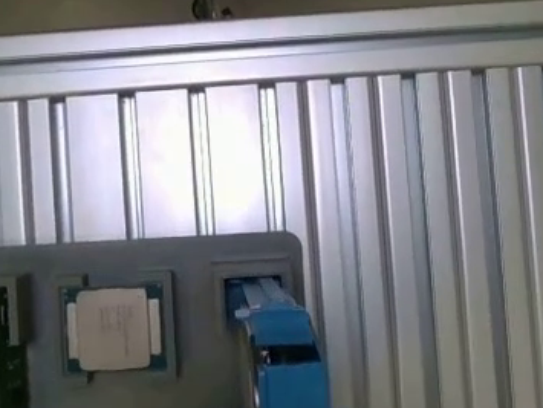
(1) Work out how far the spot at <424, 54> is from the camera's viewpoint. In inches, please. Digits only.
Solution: 13.5
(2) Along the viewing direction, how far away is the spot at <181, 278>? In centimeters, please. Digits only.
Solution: 32.3
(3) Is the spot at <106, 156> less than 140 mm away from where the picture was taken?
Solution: nope
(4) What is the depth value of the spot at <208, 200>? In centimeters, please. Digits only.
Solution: 33.5
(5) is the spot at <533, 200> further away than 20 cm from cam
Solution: yep
